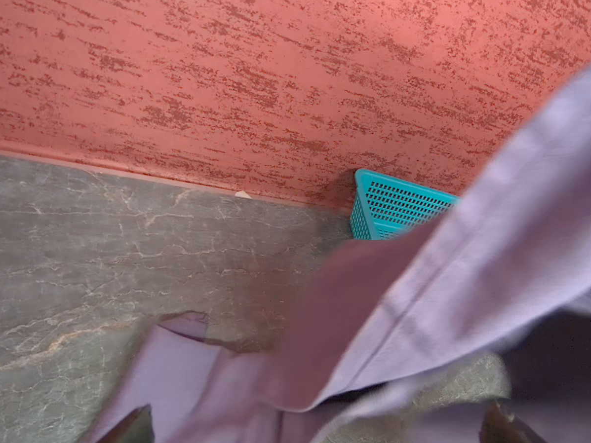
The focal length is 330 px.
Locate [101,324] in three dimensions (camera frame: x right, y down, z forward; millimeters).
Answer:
(-234, 118, 419)

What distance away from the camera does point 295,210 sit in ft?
2.23

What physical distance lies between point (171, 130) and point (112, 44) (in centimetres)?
13.5

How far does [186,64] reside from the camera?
19.44 inches

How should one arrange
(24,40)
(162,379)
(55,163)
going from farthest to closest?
(55,163), (24,40), (162,379)

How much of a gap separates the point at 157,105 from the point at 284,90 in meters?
0.20

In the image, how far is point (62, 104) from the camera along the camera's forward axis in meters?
0.51

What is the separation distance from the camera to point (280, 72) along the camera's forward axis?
0.52 metres

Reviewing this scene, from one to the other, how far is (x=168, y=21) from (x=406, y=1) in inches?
12.79

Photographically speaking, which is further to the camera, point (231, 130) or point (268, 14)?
point (231, 130)

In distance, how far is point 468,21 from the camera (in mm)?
504

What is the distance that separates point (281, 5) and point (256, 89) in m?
0.12

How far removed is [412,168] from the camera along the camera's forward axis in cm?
71.1

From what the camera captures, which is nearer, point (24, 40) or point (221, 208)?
point (24, 40)

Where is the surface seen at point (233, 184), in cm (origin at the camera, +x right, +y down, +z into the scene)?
(-11.8, -6.7, 66.0)

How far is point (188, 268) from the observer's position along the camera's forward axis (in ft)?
1.68

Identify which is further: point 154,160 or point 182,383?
point 154,160

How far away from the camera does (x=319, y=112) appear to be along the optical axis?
0.58 meters

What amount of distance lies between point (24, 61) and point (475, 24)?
643mm

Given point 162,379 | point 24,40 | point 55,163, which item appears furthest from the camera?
point 55,163

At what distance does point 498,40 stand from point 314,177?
0.39 meters

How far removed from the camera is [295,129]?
0.60 meters

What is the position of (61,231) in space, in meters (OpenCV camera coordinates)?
(-0.318, 0.014, 0.479)
